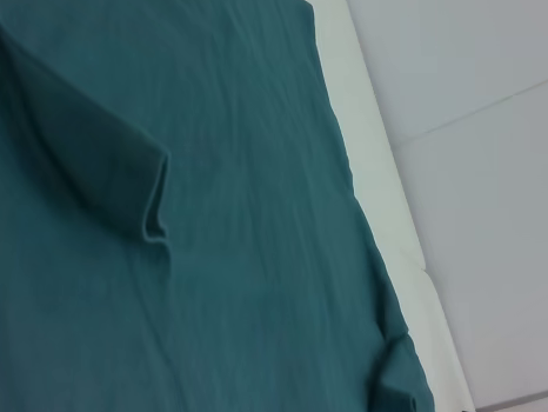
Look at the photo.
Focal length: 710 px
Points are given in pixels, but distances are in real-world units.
1. What is the Euclidean distance between pixel <81, 352> and pixel <204, 55>?
0.290 metres
2. What is the Euclidean distance between pixel <37, 327> and pixel <64, 345>?
0.014 metres
3. What is the Euclidean distance between pixel <193, 403> and pixel <507, 5>?
0.859 metres
4. Checking: how far is pixel <37, 327> from my camera right now?
0.252 metres
5. So how far away from us is pixel <204, 55> in this picture?
0.508 metres
6. Let me know how far beyond pixel <81, 352> pixel <507, 5> sits along the viewing direction.
0.746 metres
